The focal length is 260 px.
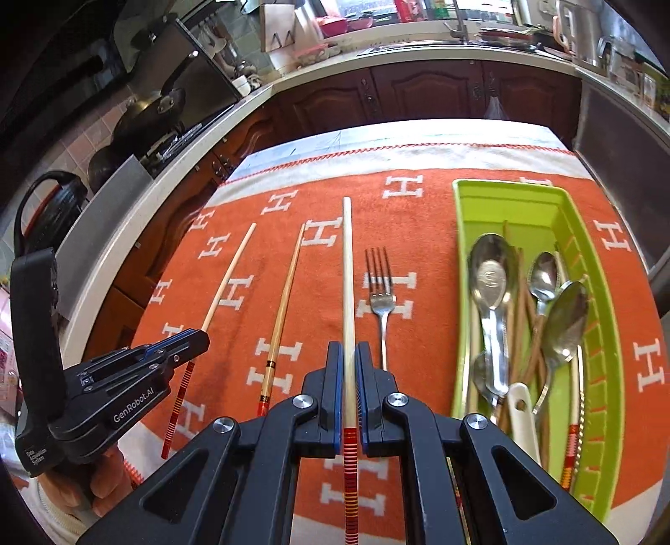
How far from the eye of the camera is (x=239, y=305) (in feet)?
0.852

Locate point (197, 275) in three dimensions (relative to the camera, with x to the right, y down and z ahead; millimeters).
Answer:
(-207, -17, 315)

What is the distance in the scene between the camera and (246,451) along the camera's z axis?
0.191ft

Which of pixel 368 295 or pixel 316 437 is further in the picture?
pixel 368 295

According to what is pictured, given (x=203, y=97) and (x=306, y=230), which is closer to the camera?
(x=306, y=230)

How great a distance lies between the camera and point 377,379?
3.57 inches

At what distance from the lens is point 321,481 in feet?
0.477

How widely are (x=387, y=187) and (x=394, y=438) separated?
28.4 cm

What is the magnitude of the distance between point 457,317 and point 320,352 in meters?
0.113

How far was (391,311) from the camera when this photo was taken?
0.206 metres

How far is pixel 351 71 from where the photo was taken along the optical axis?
0.617 m

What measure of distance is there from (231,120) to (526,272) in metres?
0.749

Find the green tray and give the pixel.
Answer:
(582, 268)

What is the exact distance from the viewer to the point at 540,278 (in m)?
0.163

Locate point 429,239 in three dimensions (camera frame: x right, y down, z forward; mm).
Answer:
(79, -46, 234)

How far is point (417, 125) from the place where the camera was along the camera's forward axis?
383 millimetres

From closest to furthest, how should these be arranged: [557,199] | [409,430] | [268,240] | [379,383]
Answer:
[409,430]
[379,383]
[557,199]
[268,240]

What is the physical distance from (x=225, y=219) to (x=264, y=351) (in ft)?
0.848
